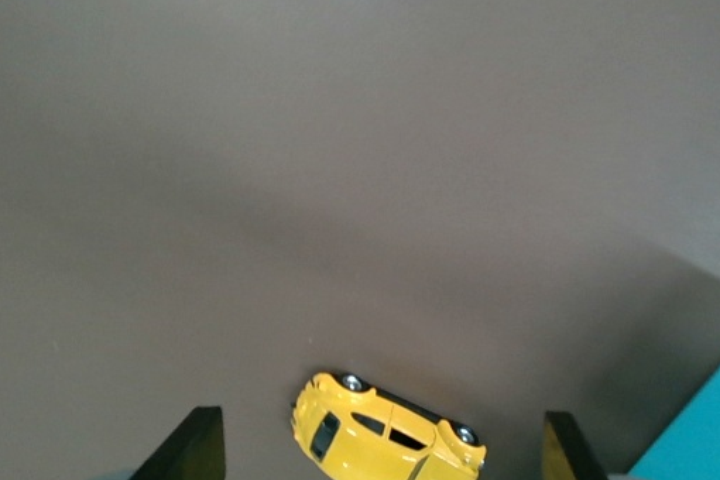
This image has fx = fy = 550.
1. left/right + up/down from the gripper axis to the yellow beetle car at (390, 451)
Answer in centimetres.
0.5 to the left and 6.7 down
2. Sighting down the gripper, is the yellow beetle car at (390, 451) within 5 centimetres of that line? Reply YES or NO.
NO.
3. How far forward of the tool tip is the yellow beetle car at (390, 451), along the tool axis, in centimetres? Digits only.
10.3
